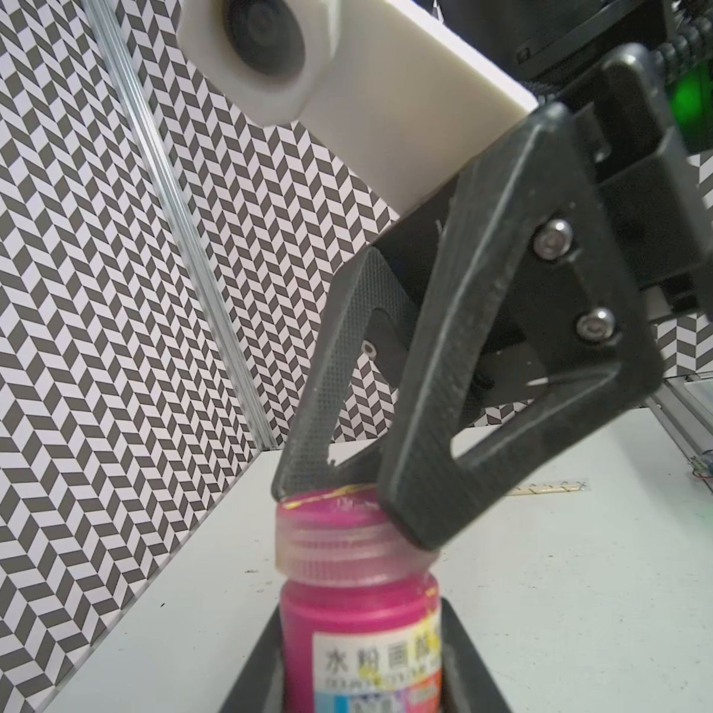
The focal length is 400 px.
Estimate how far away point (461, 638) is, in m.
0.078
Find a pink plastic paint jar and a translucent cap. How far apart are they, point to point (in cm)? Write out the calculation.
Pink plastic paint jar: at (362, 590), depth ≈ 6.9 cm
Translucent cap: at (341, 545), depth ≈ 7.0 cm
Gap in the image plane ≈ 0.8 cm
Depth gap = 7.0 - 6.9 = 0.1 cm
Total distance = √(gap in the image plane² + depth gap²) = √(0.8² + 0.1²) = 0.8 cm
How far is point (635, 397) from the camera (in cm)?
9.2
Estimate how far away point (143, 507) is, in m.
0.586
